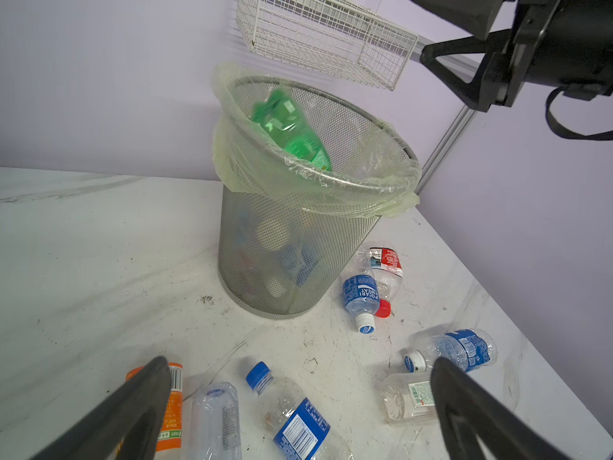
(1) How far into the scene is the bin located at x=279, y=246, counting from the camera?
Solution: 32.0 cm
(2) distance from camera to the blue-cap bottle located at x=291, y=414?
Solution: 30.4 cm
(3) how far away is the surface at x=255, y=204 from the camera in this shot
Solution: 29.4 cm
(4) I want to know how far the surface at x=242, y=71 is from the camera.
Solution: 34.3 cm
(5) Which one is closer to the lens, the surface at x=31, y=193 or the surface at x=508, y=84, in this image?
Solution: the surface at x=508, y=84
(6) the surface at x=407, y=178 further than 10 cm from cam
True or false?
Solution: true
(7) Calculate the distance from the blue-cap bottle located at x=291, y=414 to the bin located at x=279, y=246.
Solution: 18.4 cm
(8) what is distance between the surface at x=31, y=193 and the surface at x=363, y=145
Solution: 58.3 cm
